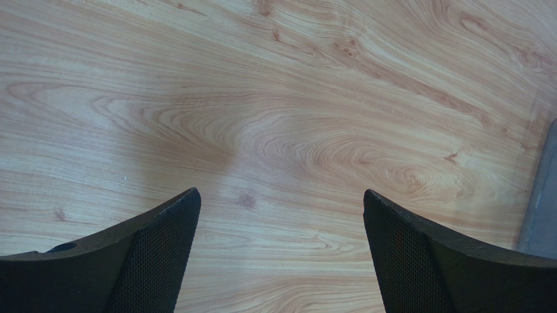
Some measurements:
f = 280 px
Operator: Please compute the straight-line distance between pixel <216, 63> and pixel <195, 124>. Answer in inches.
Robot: approx. 2 inches
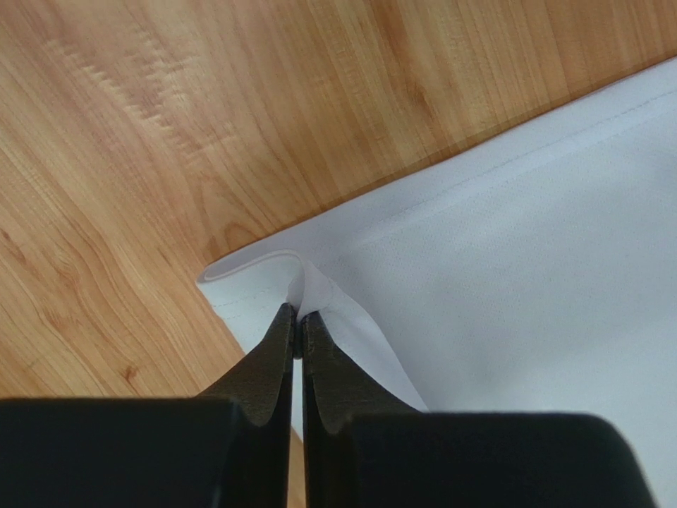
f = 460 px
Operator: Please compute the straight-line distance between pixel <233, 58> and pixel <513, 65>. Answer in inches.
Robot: approx. 4 inches
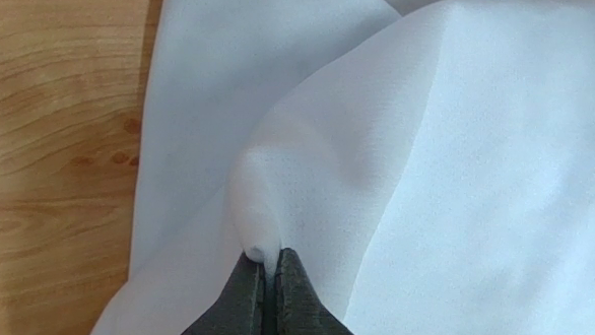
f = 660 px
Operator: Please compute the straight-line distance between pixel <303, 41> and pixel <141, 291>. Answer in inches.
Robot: approx. 4 inches
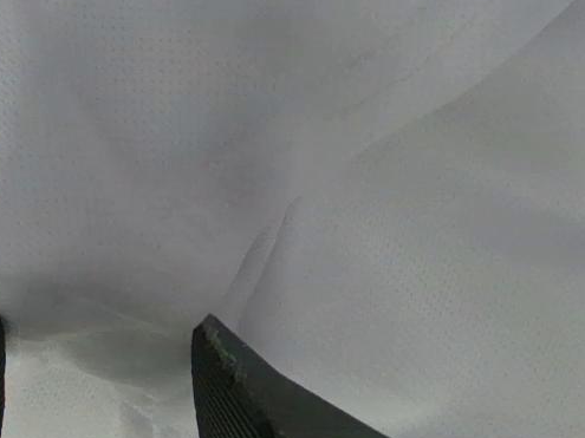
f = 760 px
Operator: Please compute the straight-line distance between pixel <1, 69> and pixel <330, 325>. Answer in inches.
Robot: approx. 3 inches
